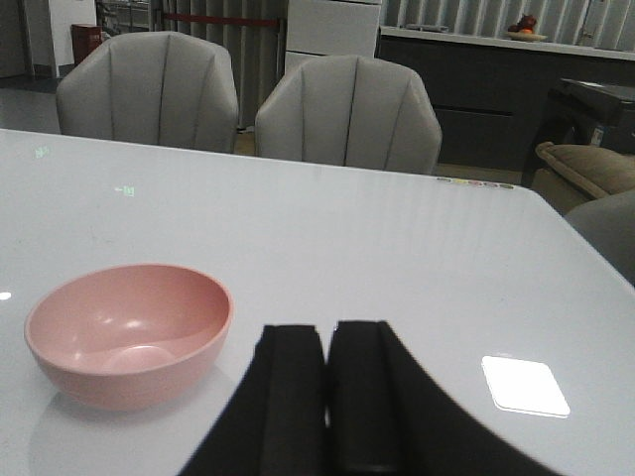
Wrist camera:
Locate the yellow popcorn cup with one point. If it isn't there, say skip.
skip

